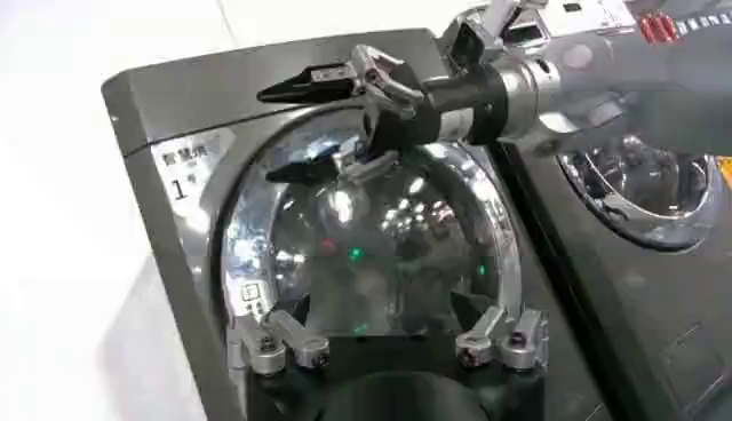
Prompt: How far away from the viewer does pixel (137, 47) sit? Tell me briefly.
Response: Relative to the camera, pixel (137, 47) sits at a depth of 1.436 m.

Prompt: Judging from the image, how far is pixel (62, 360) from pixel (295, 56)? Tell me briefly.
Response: In the real scene, pixel (62, 360) and pixel (295, 56) are separated by 1.089 m, point to point.

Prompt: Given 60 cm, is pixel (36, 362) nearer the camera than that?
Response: No

